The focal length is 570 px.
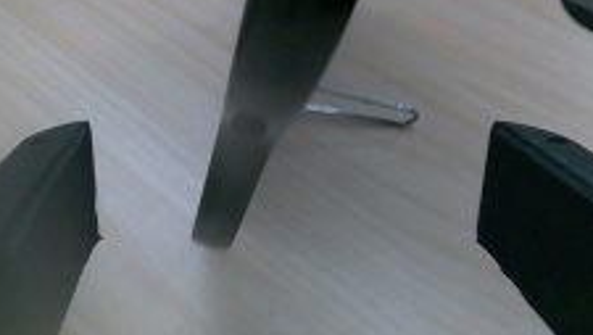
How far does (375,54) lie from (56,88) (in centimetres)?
15.8

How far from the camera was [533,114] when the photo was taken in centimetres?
27.5

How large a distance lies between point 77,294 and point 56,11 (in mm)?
153

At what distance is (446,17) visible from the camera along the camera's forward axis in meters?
0.298

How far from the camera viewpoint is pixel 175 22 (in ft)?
0.951

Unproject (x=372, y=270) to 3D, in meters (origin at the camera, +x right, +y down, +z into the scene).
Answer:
(0.030, 0.041, 0.239)

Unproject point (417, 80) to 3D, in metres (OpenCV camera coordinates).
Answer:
(0.058, -0.042, 0.280)

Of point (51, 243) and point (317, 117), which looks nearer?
point (51, 243)

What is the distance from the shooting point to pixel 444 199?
0.834 ft

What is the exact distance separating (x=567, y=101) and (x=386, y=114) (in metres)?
0.085

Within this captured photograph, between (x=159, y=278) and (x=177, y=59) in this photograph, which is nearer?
(x=159, y=278)

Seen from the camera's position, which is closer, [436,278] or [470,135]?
[436,278]

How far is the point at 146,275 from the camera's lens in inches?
9.11

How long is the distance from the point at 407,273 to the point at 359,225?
1.04 inches

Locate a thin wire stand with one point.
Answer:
(375, 114)

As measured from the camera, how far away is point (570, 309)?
0.086 m

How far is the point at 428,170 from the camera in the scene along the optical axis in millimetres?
260

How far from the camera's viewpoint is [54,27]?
28.5 cm
